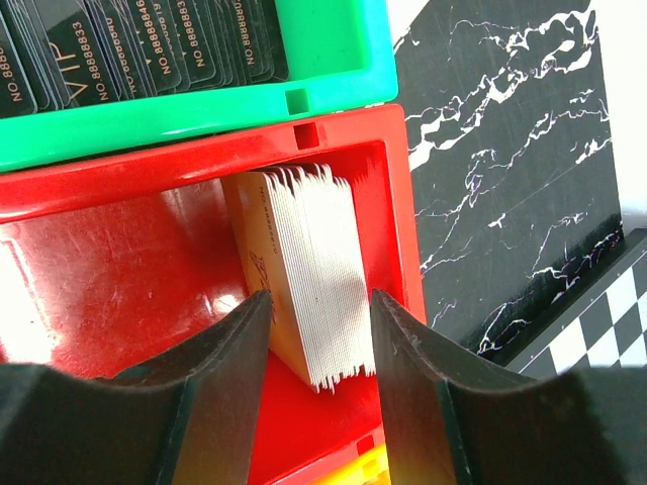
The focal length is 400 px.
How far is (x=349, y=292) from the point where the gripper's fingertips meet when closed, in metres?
0.012

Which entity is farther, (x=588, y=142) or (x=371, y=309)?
(x=588, y=142)

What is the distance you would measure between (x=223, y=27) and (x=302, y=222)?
82 mm

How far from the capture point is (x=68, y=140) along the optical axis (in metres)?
0.088

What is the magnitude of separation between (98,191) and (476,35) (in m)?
0.226

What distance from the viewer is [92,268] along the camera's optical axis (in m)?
0.161

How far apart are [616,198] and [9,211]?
38.8 centimetres

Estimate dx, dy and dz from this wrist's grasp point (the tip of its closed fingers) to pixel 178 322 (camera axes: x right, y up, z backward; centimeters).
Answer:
(-6.5, -1.5, -3.1)

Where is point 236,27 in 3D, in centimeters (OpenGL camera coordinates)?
(-3.4, 8.5, -15.3)

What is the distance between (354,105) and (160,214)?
0.322 feet

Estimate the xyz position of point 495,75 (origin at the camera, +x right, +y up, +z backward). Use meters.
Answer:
(0.105, 0.105, -0.241)

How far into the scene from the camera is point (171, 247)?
0.173 meters

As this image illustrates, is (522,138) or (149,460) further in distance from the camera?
(522,138)

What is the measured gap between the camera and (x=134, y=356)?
0.573 ft

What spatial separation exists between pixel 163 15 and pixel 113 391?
0.144m

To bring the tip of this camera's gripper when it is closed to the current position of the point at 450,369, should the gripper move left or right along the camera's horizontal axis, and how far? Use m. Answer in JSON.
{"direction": "right", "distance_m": 0.026}

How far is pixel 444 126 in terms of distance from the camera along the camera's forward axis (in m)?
0.231

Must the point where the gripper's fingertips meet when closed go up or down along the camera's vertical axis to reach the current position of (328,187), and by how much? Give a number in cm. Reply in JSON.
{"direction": "up", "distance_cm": 4.1}

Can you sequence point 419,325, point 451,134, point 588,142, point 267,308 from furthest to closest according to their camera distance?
1. point 588,142
2. point 451,134
3. point 267,308
4. point 419,325

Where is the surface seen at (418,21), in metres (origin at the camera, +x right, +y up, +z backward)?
(0.050, 0.120, -0.210)

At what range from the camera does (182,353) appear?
0.086 metres

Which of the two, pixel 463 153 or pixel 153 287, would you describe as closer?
pixel 153 287

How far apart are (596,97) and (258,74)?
0.861 ft

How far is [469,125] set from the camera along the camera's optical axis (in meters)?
0.239

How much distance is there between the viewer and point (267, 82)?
162 mm

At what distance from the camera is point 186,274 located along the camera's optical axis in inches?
7.01

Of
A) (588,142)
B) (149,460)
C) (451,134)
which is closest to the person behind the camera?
(149,460)
